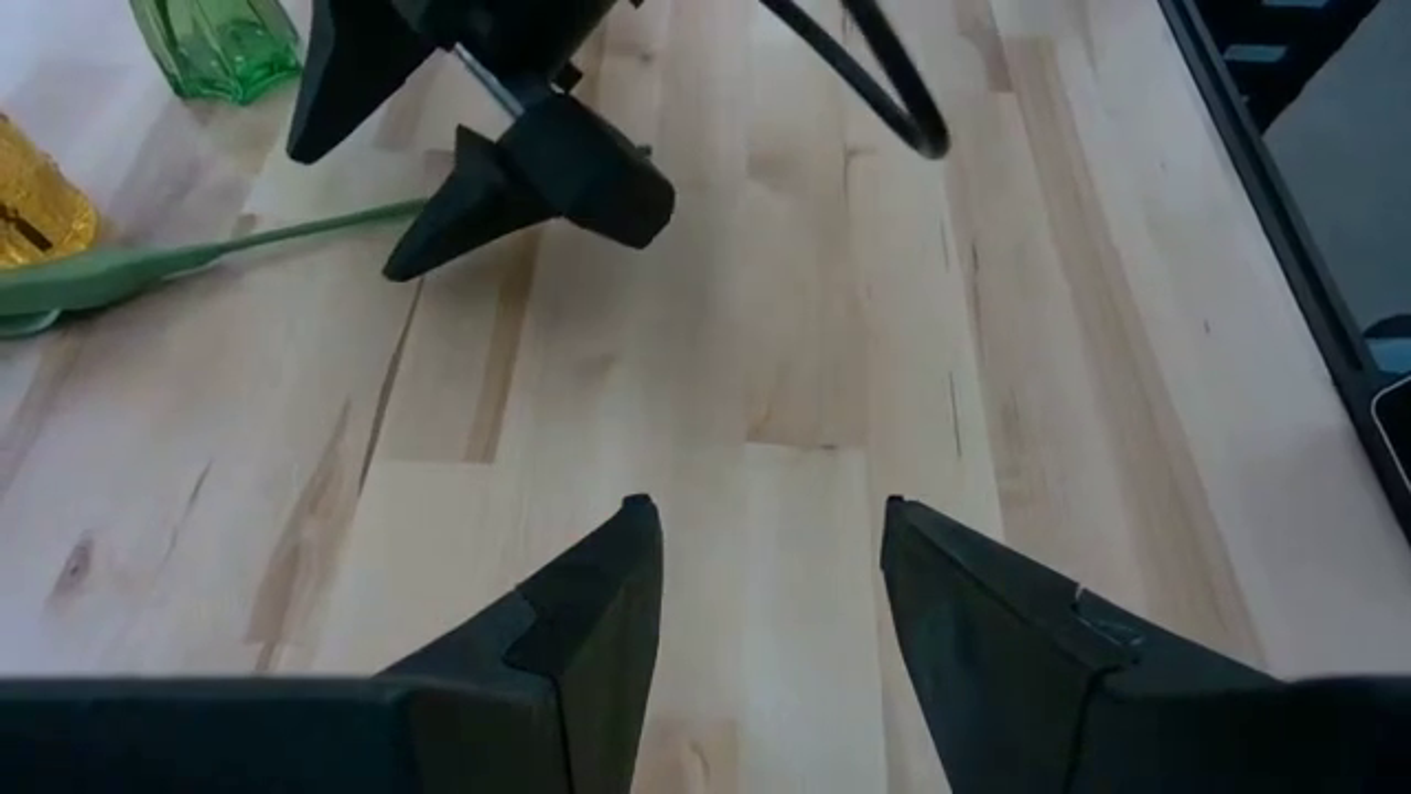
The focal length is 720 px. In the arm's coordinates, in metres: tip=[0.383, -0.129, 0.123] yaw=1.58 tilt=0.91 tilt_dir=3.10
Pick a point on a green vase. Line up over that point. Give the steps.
Green vase: pixel (223, 43)
Spot straight below the gripper: (722, 687)
Offset right in the image ≈ -0.230 m
Offset up in the image ≈ 0.270 m
Image right, in the arm's axes = (cos(yaw), sin(yaw)) = (cos(1.58), sin(1.58)) = (-0.009, 1.000)
Image up, in the arm's axes = (-sin(yaw), cos(yaw)) = (-1.000, -0.009)
Move = offset right * image right + offset up * image up = -0.230 * (-0.009, 1.000) + 0.270 * (-1.000, -0.009) = (-0.268, -0.232) m
Goal = tip + move = (0.383, -0.129) + (-0.268, -0.232) = (0.115, -0.361) m
Distance to move = sqrt((-0.268)^2 + (-0.232)^2) = 0.354 m
Lined up to begin with (within 0.02 m)? 0.354 >= 0.02, so no
